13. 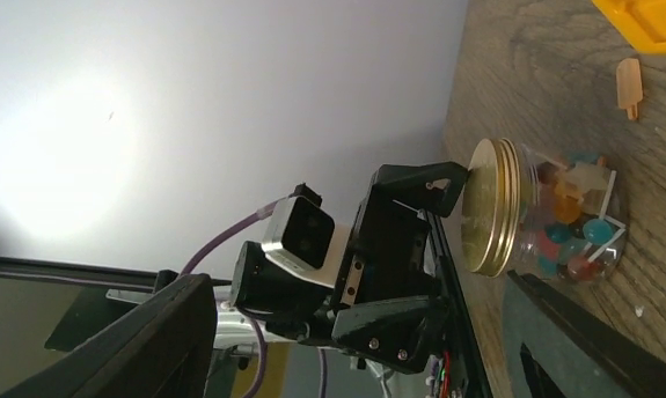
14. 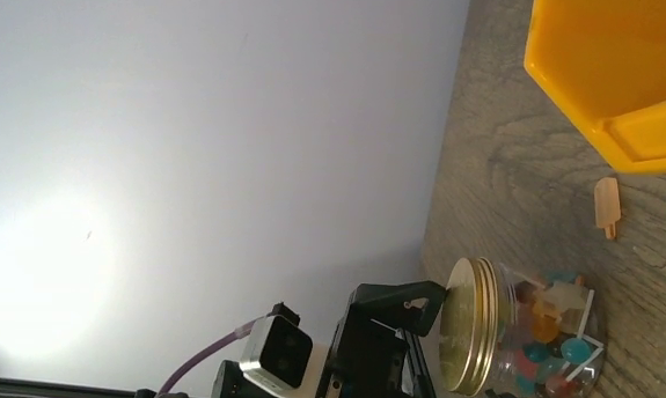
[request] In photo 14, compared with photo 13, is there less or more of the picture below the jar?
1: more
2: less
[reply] 2: less
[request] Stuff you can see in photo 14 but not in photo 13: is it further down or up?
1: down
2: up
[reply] 2: up
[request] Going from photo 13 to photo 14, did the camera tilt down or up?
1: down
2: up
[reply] 2: up
